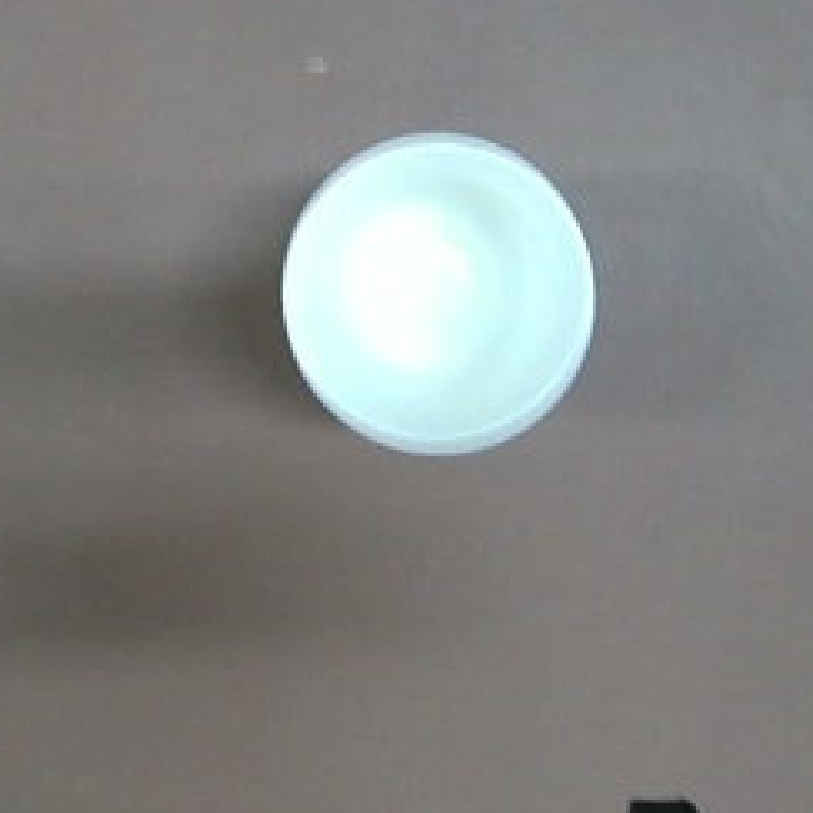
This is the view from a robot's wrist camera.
(1) I want to know how far the cup is from the camera. Measure in cm.
Solution: 38.4 cm
(2) How much jaw opening does the cup require, in cm?
Solution: 8.6 cm
